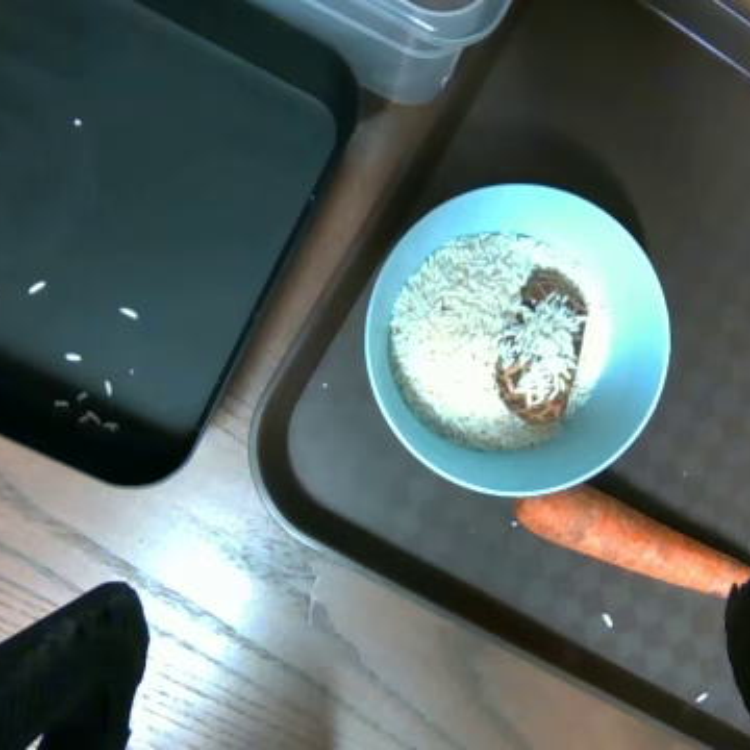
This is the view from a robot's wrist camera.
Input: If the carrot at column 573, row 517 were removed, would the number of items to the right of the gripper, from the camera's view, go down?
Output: yes
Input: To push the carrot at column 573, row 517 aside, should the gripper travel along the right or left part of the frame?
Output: right
